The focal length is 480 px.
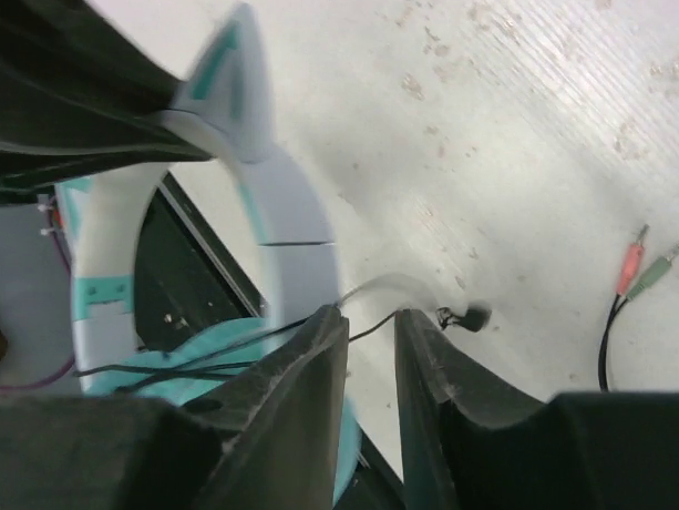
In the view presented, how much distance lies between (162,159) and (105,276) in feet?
0.293

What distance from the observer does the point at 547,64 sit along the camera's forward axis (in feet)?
0.987

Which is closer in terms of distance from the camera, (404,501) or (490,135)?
(490,135)

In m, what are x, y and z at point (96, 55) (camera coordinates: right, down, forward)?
(-0.075, -0.062, 0.155)

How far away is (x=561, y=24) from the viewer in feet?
0.962

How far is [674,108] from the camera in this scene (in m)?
0.270

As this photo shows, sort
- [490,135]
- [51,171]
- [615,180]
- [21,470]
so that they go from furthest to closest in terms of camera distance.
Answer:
[490,135] > [615,180] > [51,171] > [21,470]

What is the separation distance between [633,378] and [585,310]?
0.054 metres

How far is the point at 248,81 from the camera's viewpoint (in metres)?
0.158

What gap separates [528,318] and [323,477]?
256mm

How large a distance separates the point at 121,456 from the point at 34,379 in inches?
29.90

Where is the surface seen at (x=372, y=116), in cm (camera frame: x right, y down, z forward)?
(2.6, -10.6, 36.8)

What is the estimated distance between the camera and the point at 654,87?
10.75 inches

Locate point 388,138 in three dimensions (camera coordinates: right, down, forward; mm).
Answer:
(38, -89, 365)

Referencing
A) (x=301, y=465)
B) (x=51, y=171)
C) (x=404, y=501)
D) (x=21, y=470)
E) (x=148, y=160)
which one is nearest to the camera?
(x=21, y=470)

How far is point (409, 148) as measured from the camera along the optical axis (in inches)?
14.08

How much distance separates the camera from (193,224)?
1.585ft

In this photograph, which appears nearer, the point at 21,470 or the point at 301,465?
the point at 21,470

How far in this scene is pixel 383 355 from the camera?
0.396 meters

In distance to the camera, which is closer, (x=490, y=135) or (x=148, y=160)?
(x=148, y=160)

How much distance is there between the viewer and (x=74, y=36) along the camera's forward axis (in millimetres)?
147

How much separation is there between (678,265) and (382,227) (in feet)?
0.668
